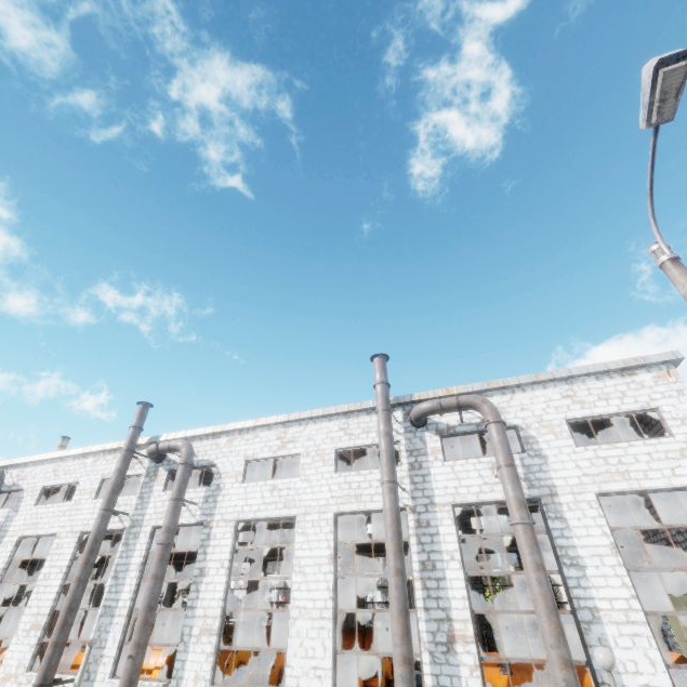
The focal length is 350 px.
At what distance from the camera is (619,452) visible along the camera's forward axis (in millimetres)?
11529

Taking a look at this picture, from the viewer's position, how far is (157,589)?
1318 centimetres

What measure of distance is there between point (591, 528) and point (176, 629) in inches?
1191

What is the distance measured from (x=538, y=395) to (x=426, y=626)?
28.9 ft

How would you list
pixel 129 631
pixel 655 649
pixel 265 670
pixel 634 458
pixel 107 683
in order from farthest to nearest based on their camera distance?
1. pixel 265 670
2. pixel 129 631
3. pixel 107 683
4. pixel 634 458
5. pixel 655 649

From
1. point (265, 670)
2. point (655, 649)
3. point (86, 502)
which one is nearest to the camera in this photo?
point (655, 649)

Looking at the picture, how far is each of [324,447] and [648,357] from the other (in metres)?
12.9

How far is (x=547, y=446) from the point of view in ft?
40.5

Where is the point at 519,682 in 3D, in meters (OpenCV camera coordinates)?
(5.76, 11.07, 11.28)

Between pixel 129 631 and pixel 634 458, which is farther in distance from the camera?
pixel 129 631

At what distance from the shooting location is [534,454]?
12339 mm

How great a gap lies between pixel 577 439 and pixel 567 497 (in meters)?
10.9

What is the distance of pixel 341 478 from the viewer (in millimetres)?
14243

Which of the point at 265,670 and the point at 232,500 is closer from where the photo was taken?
the point at 232,500

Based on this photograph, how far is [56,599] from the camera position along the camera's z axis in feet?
51.6

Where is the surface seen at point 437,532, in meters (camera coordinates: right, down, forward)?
(3.27, 6.61, 12.02)

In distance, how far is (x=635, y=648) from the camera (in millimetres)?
9054

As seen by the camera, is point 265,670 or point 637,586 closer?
point 637,586

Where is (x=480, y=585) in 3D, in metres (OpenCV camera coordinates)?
(9.97, 17.63, 25.08)

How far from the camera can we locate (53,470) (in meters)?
20.4

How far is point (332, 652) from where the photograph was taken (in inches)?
441

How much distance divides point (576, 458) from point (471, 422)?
11.6 feet

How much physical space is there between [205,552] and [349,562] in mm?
17307
